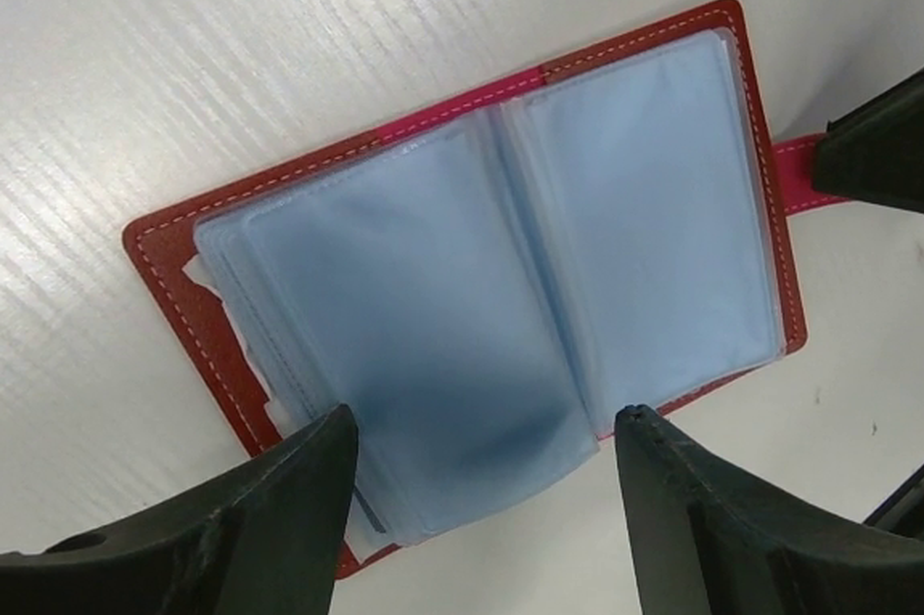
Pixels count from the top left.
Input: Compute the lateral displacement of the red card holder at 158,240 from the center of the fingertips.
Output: 7.1 cm left
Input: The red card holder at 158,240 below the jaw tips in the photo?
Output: no
